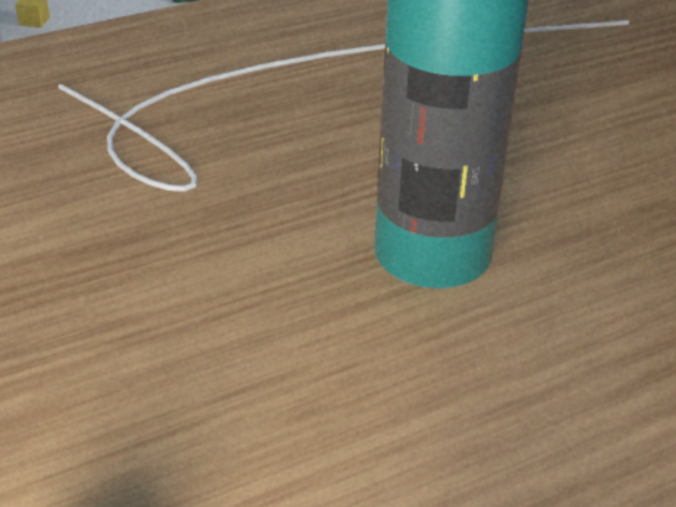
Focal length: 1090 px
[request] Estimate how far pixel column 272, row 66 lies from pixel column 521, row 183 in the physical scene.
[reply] Approximately 23.8 centimeters.
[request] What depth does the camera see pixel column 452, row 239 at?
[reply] Looks like 65.0 centimeters.
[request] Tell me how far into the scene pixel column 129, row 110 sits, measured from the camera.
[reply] 81.7 centimeters.
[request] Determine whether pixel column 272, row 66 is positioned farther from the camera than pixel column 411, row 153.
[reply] Yes.
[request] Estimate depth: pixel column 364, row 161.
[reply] It's roughly 77.8 centimeters from the lens.
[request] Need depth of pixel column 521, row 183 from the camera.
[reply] It's roughly 76.1 centimeters from the lens.
